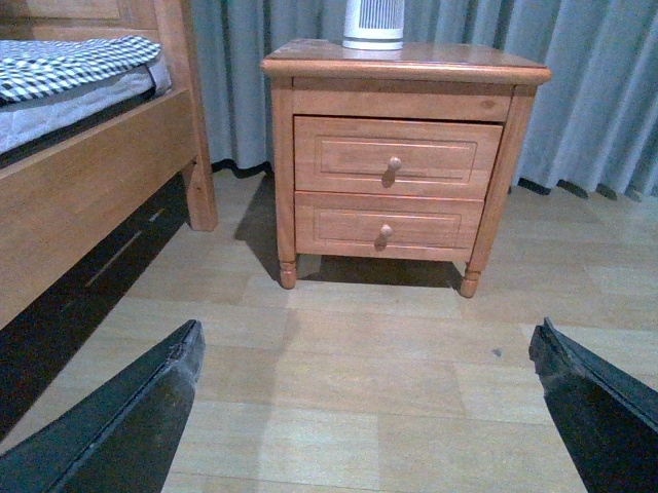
Prompt: Work out how far the point at (561, 102) is from the camera's viewpoint.
Response: 118.5 centimetres

Prompt: Work out how far the point at (368, 95) is from the camera's viewpoint.
Response: 67.0 centimetres

Prompt: Work out how far the point at (475, 471) is from the camera's viewpoint.
Response: 56.6 centimetres

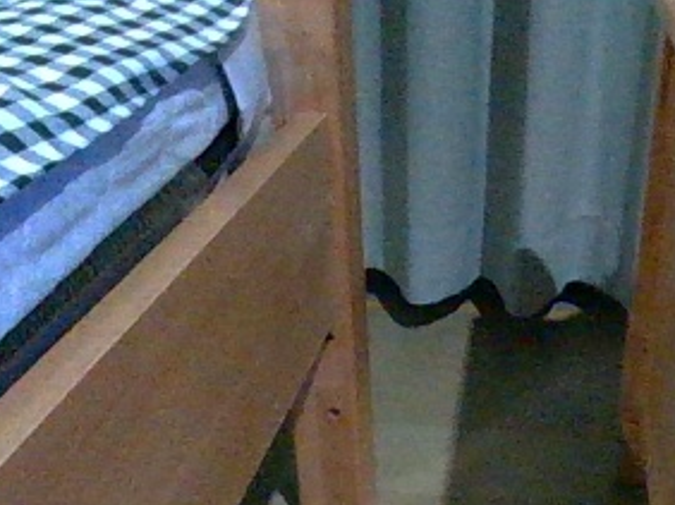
Prompt: Work out how far the point at (293, 496) is from the camera's viewpoint.
Response: 88.7 centimetres

Prompt: Work out how far the point at (590, 487) is from the camera's viewpoint.
Response: 87.4 centimetres

Prompt: Work out how far the point at (542, 149) is from the camera's viewpoint.
Response: 105.2 centimetres

